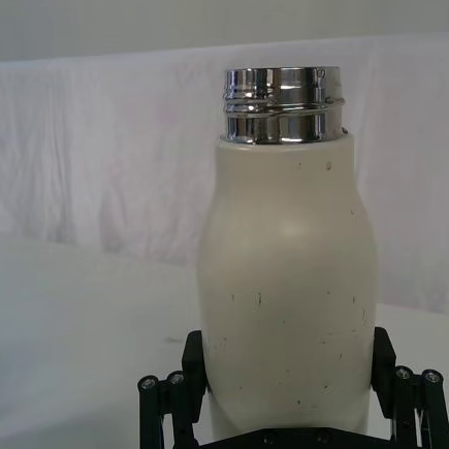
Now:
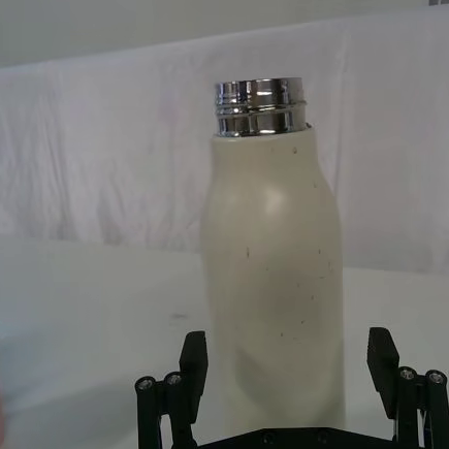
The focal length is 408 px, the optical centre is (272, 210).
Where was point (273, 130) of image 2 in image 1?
[298, 138]
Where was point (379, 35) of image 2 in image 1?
[408, 56]
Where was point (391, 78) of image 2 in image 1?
[418, 102]
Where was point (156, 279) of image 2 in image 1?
[150, 293]
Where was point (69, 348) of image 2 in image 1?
[46, 364]
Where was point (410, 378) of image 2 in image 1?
on the gripper
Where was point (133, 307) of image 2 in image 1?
[122, 323]
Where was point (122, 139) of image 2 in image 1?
[130, 144]
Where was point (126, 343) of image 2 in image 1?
[109, 364]
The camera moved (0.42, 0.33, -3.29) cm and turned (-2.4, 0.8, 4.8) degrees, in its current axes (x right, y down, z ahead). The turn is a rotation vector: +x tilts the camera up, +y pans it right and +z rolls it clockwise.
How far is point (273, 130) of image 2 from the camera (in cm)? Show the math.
Match in image 1: (298, 138)
Lens distortion: small
Without the rotation = (298, 138) rotated by (2.4, -0.8, -4.8) degrees = (286, 119)
Disparity in x = 286 − 273 = 13 px
Pixels from centre = 286 − 272 = 14 px
Depth = (focal length × move right − pixels from centre × move ahead) / disparity = (408 × 0.42 − 14 × (-3.29)) / 13 = (171.36 − (-46.06)) / 13 = 217.42 / 13 = 16.7 cm
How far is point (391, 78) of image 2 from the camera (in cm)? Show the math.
Match in image 1: (418, 102)
Lens distortion: small
Without the rotation = (418, 102) rotated by (2.4, -0.8, -4.8) degrees = (403, 72)
Disparity in x = 403 − 391 = 12 px
Pixels from centre = 403 − 272 = 131 px
Depth = (focal length × move right − pixels from centre × move ahead) / disparity = (408 × 0.42 − 131 × (-3.29)) / 12 = (171.36 − (-430.99)) / 12 = 602.35 / 12 = 50.2 cm
